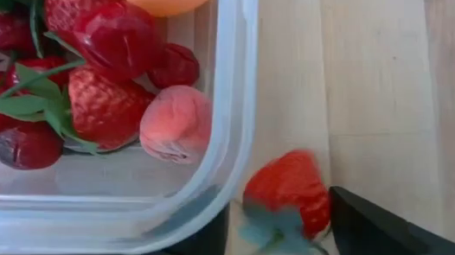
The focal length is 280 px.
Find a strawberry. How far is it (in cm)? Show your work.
Pixel: (110, 103)
Endpoints: (88, 139), (113, 82)
Span in pixels = sqrt((113 - 88)^2 + (139 - 82)^2) = 62 px
True span: about 2.2 cm
Distance = focal length * true span / span in pixels = 280 * 2.2 / 62 = 9.9 cm
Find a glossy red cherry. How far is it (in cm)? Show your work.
Pixel: (119, 41)
Endpoints: (83, 55), (155, 28)
Span in pixels = sqrt((155 - 83)^2 + (55 - 28)^2) = 77 px
True span: about 2.4 cm
Distance = focal length * true span / span in pixels = 280 * 2.4 / 77 = 8.7 cm
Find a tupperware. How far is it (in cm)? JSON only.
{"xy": [122, 203], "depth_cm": 11.3}
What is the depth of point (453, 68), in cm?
11.3
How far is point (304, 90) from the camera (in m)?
0.115
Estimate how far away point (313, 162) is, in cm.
10.4
